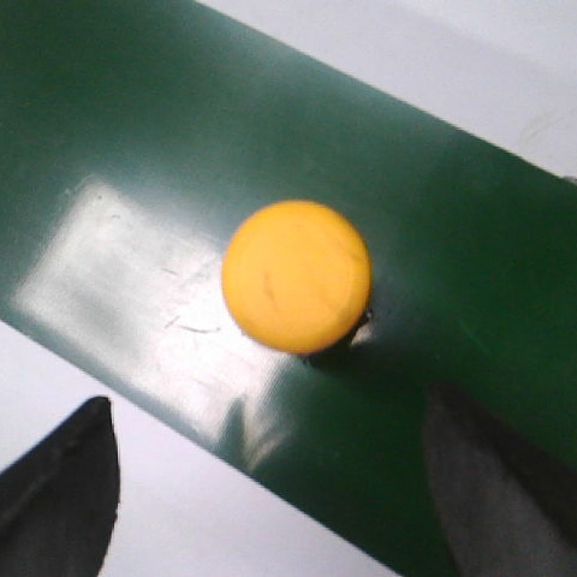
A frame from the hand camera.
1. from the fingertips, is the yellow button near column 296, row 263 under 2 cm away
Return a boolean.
false
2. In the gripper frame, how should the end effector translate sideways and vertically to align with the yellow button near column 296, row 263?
right 0.4 cm / up 2.7 cm
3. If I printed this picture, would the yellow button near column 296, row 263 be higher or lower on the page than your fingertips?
higher
